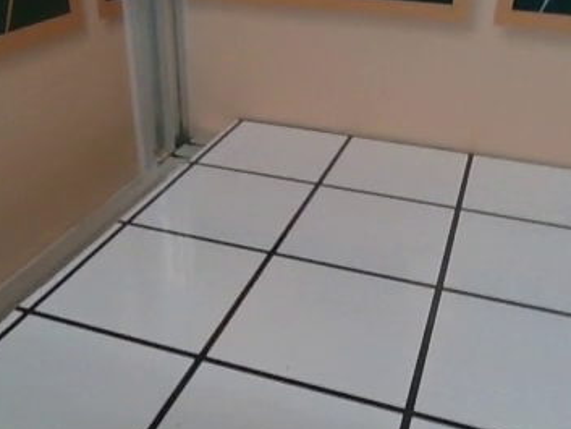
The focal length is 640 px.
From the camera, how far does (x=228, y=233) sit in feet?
1.326

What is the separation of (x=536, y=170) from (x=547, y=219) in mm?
79

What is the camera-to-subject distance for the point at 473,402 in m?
0.280

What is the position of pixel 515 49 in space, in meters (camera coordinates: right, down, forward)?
(0.168, -0.120, 0.479)

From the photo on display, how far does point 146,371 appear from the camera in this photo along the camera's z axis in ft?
0.959

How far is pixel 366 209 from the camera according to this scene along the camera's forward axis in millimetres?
437

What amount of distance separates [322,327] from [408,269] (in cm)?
7.6

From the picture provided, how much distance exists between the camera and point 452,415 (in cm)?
27.3

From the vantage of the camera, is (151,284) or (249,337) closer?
(249,337)

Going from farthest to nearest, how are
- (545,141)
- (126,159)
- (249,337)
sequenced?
(126,159)
(545,141)
(249,337)

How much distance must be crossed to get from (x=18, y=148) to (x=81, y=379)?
19.5 cm

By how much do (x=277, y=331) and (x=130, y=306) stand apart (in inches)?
3.15

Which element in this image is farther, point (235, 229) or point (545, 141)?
point (545, 141)

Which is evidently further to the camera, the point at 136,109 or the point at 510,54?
the point at 136,109

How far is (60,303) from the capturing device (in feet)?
1.101

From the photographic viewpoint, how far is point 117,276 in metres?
0.361

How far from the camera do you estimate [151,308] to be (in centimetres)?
33.5

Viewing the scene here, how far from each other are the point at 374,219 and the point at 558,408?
0.588 feet

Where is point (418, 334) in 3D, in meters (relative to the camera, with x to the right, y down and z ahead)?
(0.067, 0.061, 0.322)

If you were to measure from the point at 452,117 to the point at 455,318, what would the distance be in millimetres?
228

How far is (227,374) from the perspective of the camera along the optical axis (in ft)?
0.957

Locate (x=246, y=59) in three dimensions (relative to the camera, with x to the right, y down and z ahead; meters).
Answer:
(-0.033, -0.131, 0.552)

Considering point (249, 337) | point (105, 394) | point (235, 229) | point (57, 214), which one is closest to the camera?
point (105, 394)
